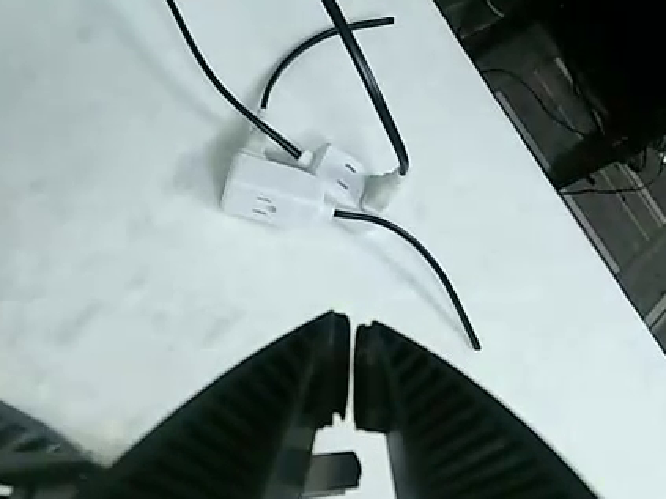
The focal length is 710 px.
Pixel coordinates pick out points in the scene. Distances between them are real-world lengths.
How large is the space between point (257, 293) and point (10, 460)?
27.2 cm

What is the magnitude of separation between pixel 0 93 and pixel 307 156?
0.538 ft

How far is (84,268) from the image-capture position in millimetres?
355

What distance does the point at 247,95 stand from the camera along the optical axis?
42.8cm

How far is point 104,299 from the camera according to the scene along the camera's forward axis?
0.355 meters

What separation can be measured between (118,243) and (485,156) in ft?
0.853

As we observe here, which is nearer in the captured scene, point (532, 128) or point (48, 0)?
point (48, 0)

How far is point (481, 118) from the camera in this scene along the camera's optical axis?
508 millimetres

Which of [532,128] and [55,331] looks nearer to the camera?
[55,331]

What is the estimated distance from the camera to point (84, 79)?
0.386 metres

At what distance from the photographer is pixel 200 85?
417mm

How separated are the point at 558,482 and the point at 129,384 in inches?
11.40

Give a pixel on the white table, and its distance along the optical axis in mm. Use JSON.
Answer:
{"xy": [49, 173], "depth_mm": 362}

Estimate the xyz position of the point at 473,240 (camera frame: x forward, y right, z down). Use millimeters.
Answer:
(469, 93, -6)

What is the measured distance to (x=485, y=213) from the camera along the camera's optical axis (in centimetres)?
48.2

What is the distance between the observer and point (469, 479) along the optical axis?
90mm

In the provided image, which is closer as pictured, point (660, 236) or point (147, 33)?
point (147, 33)

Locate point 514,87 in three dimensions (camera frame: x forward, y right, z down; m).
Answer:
(1.605, 0.412, -0.369)
